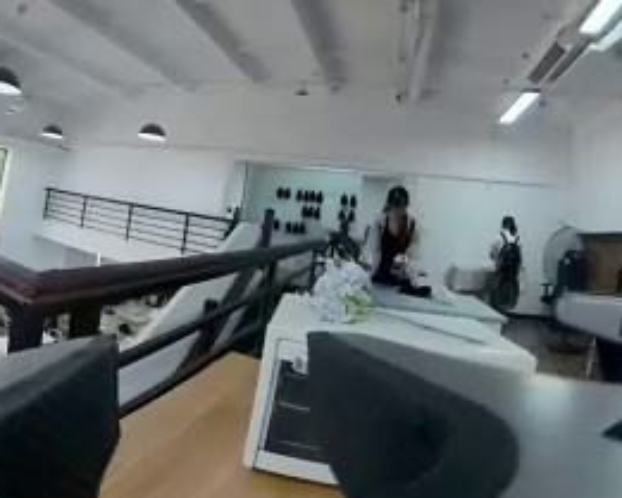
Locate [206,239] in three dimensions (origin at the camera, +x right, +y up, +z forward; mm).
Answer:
(-2049, 143, 6992)

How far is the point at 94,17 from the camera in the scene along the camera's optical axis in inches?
145.31

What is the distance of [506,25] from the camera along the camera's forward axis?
3.45 metres

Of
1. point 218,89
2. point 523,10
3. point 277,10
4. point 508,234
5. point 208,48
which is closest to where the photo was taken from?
point 523,10

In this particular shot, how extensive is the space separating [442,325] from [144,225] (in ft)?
23.47

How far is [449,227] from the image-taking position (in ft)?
19.77

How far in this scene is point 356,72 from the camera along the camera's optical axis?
218.61 inches

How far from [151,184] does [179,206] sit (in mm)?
781

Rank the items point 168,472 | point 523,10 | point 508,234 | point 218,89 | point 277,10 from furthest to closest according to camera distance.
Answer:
point 218,89 > point 508,234 > point 277,10 > point 523,10 > point 168,472

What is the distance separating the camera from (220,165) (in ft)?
22.00

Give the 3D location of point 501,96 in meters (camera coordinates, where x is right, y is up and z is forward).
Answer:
(3.170, 2.246, 5.387)

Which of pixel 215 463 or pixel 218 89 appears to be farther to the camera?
pixel 218 89

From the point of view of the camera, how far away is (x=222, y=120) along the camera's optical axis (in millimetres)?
6466

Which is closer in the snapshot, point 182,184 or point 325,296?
point 325,296

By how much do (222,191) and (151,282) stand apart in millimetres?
6138

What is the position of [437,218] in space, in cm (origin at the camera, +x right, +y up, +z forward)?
(207.7, 45.4, 605.0)

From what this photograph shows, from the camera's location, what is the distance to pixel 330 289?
2.158ft

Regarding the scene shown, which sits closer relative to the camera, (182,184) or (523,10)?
(523,10)

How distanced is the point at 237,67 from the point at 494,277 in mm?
5334

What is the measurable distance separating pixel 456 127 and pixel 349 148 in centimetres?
183.2

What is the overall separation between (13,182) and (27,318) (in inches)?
328.34

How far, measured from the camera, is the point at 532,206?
570.9 cm

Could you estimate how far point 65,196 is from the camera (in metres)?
6.75
